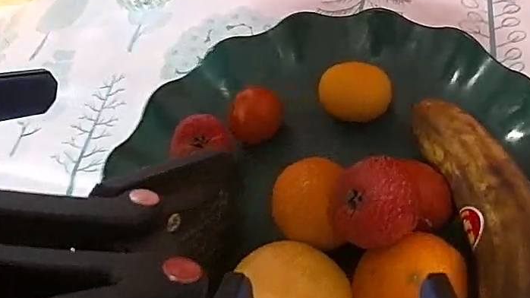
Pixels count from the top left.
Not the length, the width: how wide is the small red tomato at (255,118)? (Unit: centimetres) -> 2.7 centimetres.
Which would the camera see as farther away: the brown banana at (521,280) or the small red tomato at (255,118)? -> The small red tomato.
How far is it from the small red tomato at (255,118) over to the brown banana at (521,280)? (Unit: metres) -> 0.147 metres.
